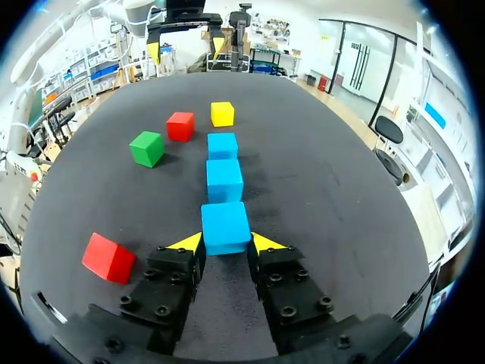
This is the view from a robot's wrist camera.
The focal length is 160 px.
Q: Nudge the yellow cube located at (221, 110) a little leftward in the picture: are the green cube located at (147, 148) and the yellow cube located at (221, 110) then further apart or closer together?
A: Closer together
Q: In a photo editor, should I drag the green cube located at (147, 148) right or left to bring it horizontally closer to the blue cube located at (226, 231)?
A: Right
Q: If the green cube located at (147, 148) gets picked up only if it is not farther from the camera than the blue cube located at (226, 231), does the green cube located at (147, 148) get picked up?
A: No
